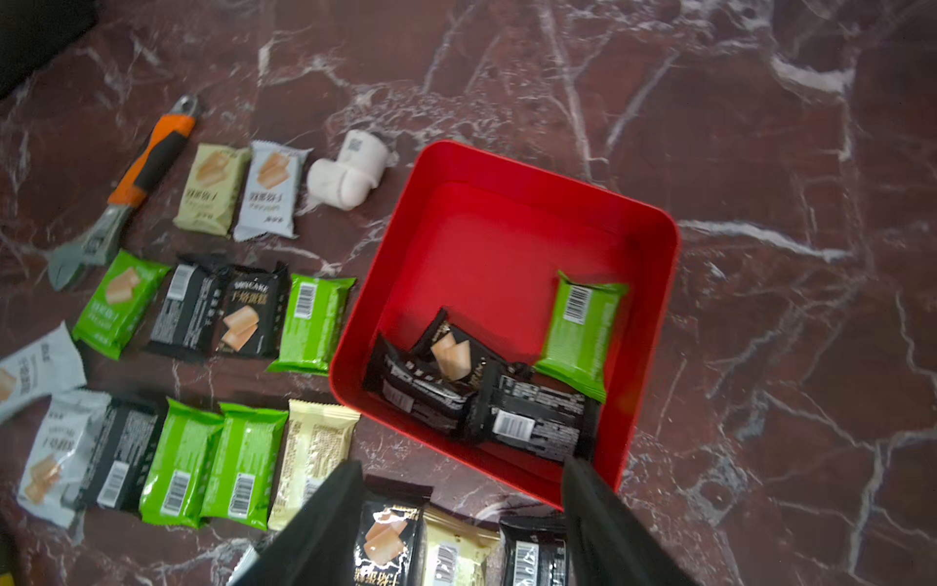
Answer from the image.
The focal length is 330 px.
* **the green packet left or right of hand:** right
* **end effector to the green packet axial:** 5.5 inches
